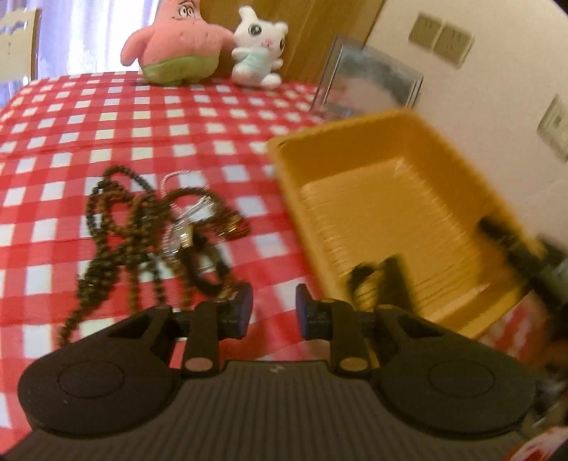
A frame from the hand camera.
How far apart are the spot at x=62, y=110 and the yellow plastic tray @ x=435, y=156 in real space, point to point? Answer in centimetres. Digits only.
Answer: 54.4
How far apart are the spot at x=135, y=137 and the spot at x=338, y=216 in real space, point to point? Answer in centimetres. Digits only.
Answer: 27.4
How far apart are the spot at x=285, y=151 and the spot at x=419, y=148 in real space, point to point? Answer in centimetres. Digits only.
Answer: 17.3
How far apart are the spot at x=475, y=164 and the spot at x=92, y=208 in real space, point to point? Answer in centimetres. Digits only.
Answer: 60.0
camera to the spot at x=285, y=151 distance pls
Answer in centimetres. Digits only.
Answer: 28.4
